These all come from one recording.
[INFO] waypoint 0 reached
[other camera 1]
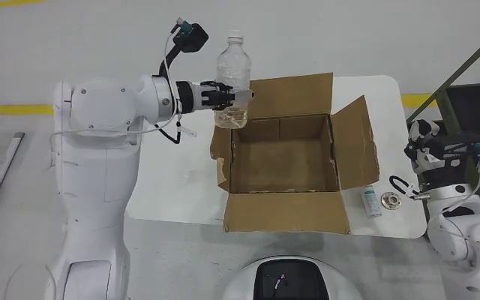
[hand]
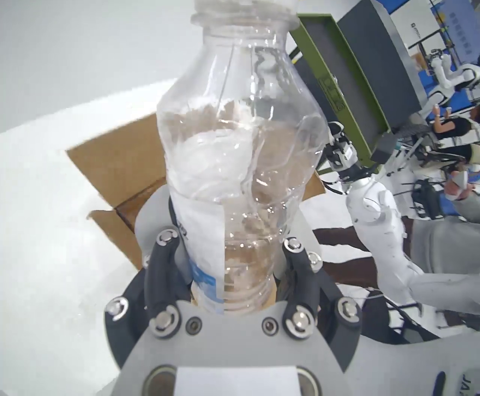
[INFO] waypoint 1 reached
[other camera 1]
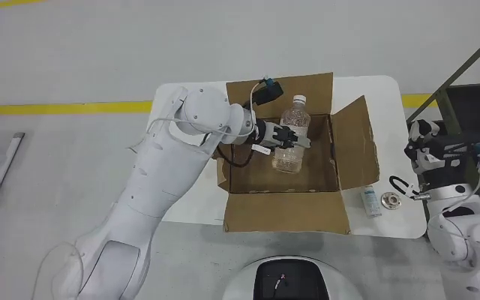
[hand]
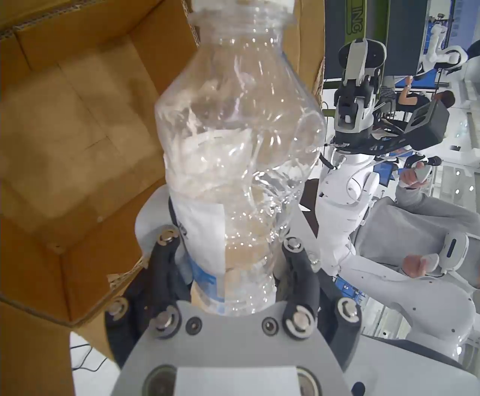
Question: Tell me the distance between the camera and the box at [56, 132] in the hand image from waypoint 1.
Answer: 9.1 in

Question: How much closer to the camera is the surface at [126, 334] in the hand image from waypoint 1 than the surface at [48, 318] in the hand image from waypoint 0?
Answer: 10.9 in

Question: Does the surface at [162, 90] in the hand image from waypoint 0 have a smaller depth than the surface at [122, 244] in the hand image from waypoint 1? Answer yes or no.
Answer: no

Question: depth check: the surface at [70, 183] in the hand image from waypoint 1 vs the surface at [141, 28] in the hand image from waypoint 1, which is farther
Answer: the surface at [70, 183] in the hand image from waypoint 1

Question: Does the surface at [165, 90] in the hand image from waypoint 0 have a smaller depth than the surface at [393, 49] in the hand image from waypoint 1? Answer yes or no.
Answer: yes

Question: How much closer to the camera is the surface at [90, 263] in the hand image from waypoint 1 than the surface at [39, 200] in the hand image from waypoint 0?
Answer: 4.5 in

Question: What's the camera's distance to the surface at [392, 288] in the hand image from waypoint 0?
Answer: 20.5 in

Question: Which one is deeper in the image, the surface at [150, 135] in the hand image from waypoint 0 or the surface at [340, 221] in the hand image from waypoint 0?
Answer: the surface at [340, 221] in the hand image from waypoint 0

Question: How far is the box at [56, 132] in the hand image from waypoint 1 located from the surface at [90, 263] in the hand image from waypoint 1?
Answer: 7.5 in

